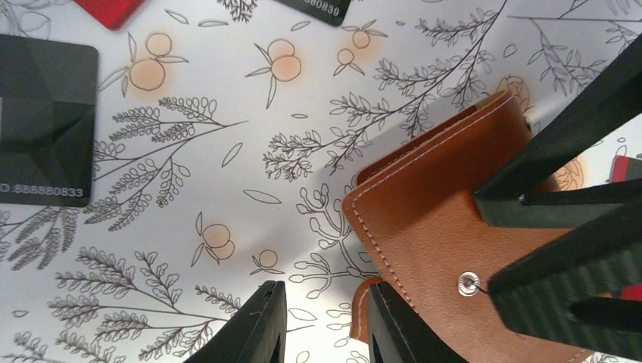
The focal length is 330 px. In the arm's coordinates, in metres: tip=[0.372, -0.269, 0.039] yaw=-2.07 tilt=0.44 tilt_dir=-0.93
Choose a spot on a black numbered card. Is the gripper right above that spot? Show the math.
Black numbered card: at (48, 68)
Where the gripper would land: (313, 267)
Error right in the picture ~ -0.087 m
Error up in the picture ~ 0.071 m
Picture right, in the arm's axes = (cos(yaw), sin(yaw)) = (cos(-2.07), sin(-2.07)) = (-0.479, -0.878)
Picture up, in the arm's axes = (-sin(yaw), cos(yaw)) = (0.878, -0.479)
Move = error right * picture right + error up * picture up = -0.087 * (-0.479, -0.878) + 0.071 * (0.878, -0.479) = (0.104, 0.042) m
Goal = tip + move = (0.372, -0.269) + (0.104, 0.042) = (0.476, -0.227) m
Distance to move = sqrt(0.104**2 + 0.042**2) = 0.112 m
Lined up (within 0.02 m)? 0.112 >= 0.02, so no
